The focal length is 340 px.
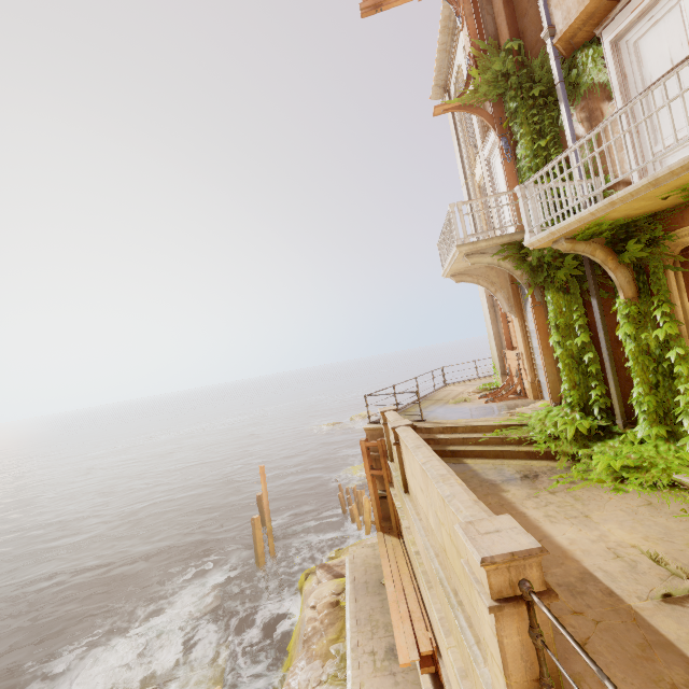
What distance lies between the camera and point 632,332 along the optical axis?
650cm

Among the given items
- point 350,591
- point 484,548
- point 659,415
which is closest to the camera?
point 484,548

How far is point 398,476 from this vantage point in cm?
903

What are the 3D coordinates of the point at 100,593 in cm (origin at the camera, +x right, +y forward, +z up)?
(-1464, 2069, -1497)

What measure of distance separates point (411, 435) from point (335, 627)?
30.3ft

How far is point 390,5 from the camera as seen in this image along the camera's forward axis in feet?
31.6

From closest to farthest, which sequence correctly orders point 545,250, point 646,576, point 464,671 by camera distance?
1. point 646,576
2. point 464,671
3. point 545,250

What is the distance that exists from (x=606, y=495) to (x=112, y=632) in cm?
2276

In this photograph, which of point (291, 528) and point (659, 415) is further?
point (291, 528)

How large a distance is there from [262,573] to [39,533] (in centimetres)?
2932

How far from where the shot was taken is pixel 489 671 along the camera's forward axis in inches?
134

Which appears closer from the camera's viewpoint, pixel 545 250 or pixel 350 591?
pixel 545 250

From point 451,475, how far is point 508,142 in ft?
28.7

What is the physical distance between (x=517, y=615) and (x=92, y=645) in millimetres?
22651

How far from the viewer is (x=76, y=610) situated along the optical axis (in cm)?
1938

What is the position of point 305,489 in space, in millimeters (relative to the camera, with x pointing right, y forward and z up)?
(-3641, 31922, -13417)

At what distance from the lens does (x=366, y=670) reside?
830 centimetres

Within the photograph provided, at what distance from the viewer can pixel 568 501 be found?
18.5 feet

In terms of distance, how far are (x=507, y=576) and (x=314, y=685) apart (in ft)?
34.3

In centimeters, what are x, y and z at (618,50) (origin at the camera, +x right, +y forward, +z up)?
(501, 630, 539)

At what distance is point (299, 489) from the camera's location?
3216 centimetres

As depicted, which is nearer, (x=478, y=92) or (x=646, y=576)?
(x=646, y=576)

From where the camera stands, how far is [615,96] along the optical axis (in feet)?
20.9
